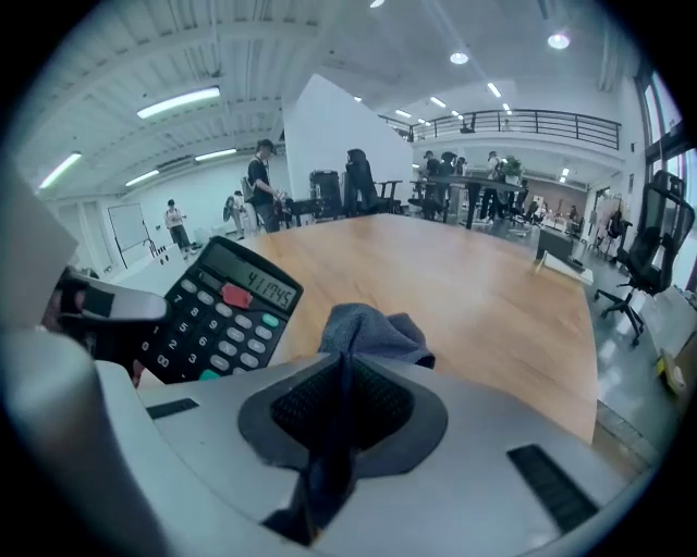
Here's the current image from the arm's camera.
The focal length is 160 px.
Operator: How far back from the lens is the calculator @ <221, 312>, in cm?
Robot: 12.6 cm
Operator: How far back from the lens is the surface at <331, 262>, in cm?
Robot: 37.4 cm
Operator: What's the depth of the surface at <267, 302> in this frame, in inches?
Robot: 6.1 in
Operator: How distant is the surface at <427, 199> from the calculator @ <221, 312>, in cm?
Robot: 253.0 cm
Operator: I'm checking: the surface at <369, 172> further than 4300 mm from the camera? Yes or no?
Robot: No
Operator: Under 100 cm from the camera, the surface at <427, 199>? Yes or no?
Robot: No
